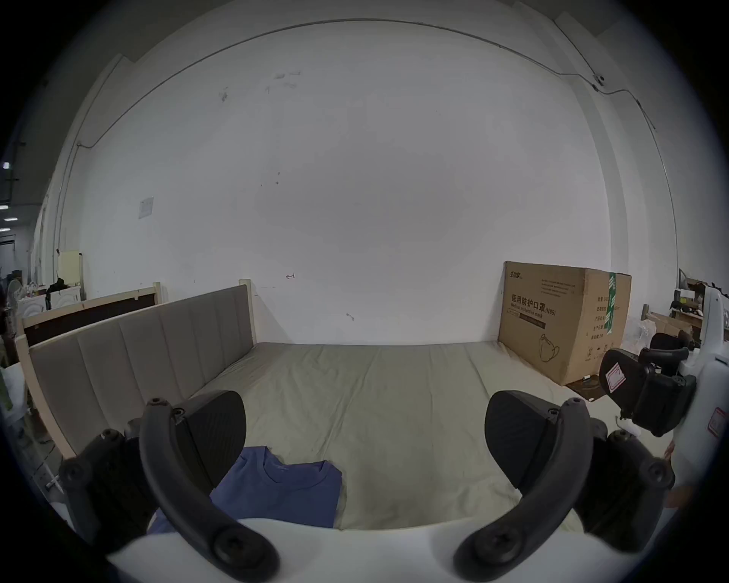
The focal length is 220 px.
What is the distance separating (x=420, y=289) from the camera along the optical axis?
1.153 m

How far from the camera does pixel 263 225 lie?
1.105 metres

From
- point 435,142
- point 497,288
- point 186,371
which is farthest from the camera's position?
point 497,288

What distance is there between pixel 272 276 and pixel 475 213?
1213 mm

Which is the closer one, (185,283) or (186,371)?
(186,371)

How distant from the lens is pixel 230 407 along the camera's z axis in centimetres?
7.0

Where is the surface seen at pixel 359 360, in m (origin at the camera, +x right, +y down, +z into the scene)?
(-0.024, 0.323, 0.994)

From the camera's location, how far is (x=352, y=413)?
61.2 centimetres

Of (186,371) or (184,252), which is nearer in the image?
(186,371)

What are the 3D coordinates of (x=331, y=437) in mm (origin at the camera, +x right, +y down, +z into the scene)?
(-91, 399, 502)

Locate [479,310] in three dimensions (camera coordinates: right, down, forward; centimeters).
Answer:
(68.1, 10.8, 116.9)

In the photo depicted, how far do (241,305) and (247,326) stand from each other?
0.128 meters

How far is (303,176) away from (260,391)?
3.554 ft

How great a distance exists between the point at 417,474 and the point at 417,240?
1.029 meters

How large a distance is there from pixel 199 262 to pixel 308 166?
930 mm

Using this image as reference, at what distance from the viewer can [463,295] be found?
1.155 m

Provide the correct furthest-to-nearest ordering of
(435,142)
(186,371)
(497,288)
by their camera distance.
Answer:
(497,288), (435,142), (186,371)

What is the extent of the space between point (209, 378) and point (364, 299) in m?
0.856

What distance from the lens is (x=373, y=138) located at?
40.14 inches

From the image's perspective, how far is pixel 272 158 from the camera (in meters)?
1.041

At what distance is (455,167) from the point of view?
103.6 cm

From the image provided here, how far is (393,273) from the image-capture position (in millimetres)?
1141
